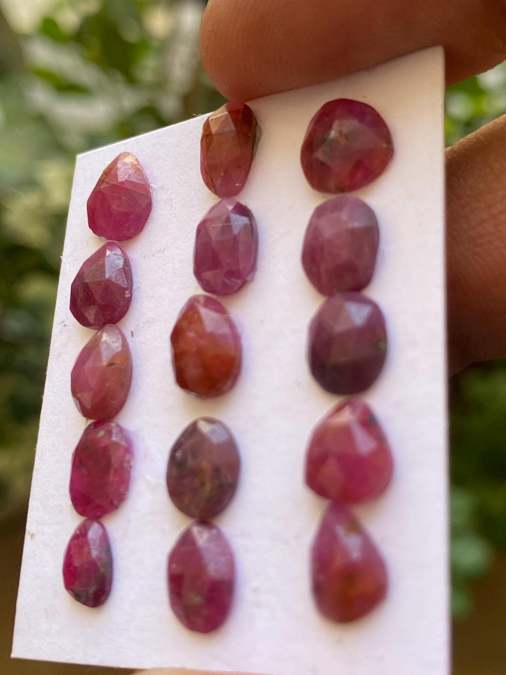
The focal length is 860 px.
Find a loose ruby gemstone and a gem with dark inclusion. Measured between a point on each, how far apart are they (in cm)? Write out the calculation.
Loose ruby gemstone: at (346, 567), depth ≈ 7.5 cm
Gem with dark inclusion: at (347, 343), depth ≈ 7.9 cm
Offset across the image ≈ 2.0 cm
Depth offset = 7.9 - 7.5 = 0.4 cm
Total distance = sqrt(offset across the image^2 + depth offset^2) = sqrt(2.0^2 + 0.4^2) = 2.0 cm
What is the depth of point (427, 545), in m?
0.075
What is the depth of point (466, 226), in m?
0.102
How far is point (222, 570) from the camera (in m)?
0.081
